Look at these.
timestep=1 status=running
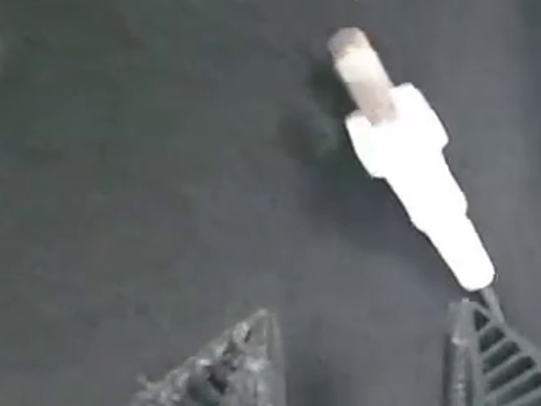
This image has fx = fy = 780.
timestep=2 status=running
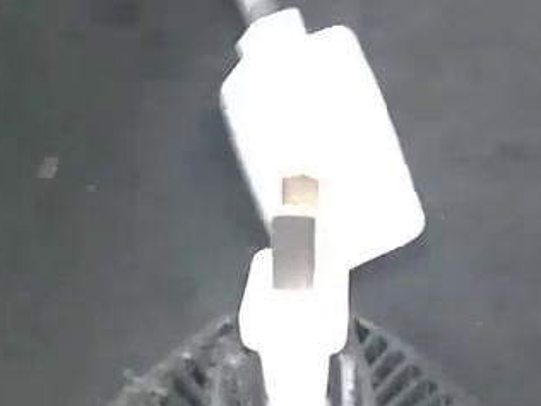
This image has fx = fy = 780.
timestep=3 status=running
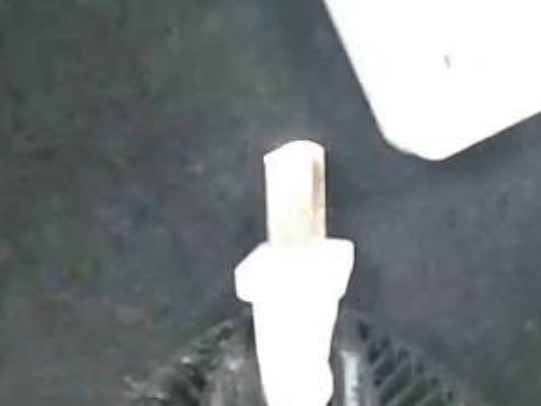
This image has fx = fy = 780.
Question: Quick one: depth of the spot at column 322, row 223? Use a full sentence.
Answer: The spot at column 322, row 223 is at a depth of 11.6 centimetres.

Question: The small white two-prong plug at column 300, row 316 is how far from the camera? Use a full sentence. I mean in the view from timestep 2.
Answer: The depth of the small white two-prong plug at column 300, row 316 is 11.9 centimetres.

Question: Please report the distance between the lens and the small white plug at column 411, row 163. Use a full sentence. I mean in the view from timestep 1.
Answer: The estimated depth of the small white plug at column 411, row 163 from the camera is 14.1 centimetres.

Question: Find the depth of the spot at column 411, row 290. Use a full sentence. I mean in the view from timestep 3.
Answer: Relative to the camera, the spot at column 411, row 290 sits at a depth of 12.4 centimetres.

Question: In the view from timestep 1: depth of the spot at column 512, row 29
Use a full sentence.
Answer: The spot at column 512, row 29 appears at a camera distance of 14.7 centimetres.

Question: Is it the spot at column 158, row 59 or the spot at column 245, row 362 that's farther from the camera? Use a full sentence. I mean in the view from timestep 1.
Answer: Of the spot at column 158, row 59 and the spot at column 245, row 362, the one farther from the camera is the spot at column 158, row 59.

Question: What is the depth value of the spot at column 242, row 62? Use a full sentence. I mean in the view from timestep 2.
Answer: The distance from the camera to the spot at column 242, row 62 is 17.5 centimetres.

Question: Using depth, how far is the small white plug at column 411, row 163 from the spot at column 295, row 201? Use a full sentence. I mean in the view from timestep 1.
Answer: The distance separating the small white plug at column 411, row 163 and the spot at column 295, row 201 is roughly 2.3 centimetres.

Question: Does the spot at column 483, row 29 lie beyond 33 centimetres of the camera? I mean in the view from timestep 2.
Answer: No

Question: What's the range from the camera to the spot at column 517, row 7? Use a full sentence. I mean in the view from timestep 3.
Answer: Looking through the camera, the spot at column 517, row 7 is about 9.7 centimetres away.

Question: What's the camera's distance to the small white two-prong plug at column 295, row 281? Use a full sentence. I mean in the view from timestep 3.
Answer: The scene depth at the small white two-prong plug at column 295, row 281 is 10.9 centimetres.

